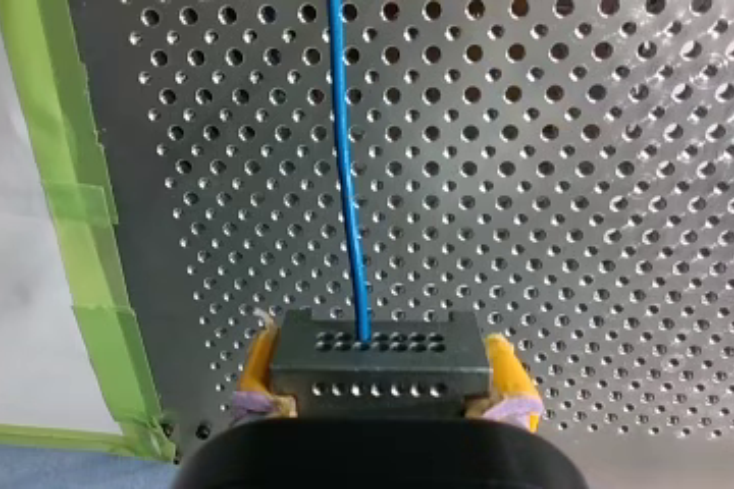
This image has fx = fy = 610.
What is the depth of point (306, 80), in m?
0.314
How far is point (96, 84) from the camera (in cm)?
32.9
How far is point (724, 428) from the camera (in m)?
0.408
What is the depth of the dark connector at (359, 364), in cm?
11.3
